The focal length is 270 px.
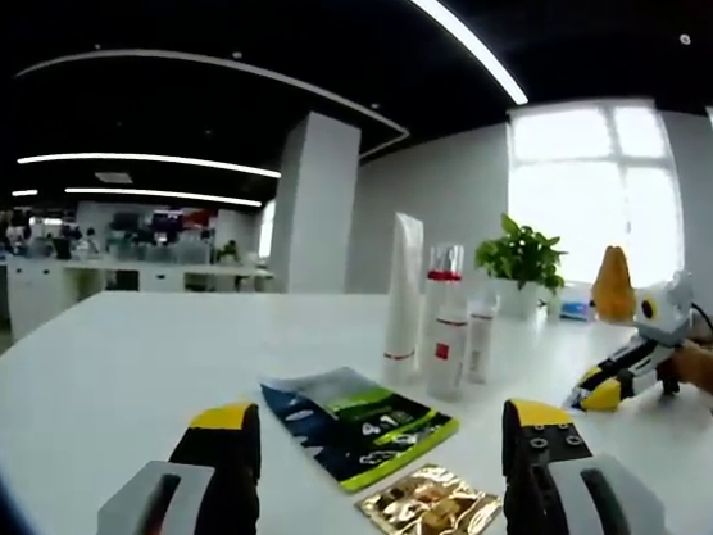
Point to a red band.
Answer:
(444, 275)

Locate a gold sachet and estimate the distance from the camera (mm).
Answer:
(430,512), 98 mm

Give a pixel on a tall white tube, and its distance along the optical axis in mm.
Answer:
(403,294), 282 mm

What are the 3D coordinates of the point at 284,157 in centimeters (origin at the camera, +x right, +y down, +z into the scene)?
(-89.7, -134.8, 305.9)

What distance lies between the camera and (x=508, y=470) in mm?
61

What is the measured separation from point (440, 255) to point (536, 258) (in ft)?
2.351

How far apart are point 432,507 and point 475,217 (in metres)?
2.720

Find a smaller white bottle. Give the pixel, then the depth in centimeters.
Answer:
[478, 334], 28.9 centimeters

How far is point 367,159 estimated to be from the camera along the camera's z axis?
387.2cm

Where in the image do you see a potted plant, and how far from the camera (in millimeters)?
(517, 263), 841 millimeters

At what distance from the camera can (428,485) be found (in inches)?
4.76

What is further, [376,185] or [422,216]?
[376,185]

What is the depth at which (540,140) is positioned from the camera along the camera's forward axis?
76.72 inches

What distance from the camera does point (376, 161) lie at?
3.694m

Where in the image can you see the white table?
(105, 357)

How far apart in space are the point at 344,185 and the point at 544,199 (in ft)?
6.815

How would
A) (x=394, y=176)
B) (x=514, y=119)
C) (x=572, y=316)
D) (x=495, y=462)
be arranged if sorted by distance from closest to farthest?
(x=495, y=462), (x=572, y=316), (x=514, y=119), (x=394, y=176)

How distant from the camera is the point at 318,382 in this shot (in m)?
0.265

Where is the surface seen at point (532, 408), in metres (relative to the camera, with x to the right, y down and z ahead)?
(0.068, 0.055, 0.079)

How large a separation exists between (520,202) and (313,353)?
2.484 metres

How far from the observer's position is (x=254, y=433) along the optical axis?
0.269 feet

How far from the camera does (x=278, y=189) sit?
305.0 cm

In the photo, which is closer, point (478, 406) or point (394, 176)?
point (478, 406)
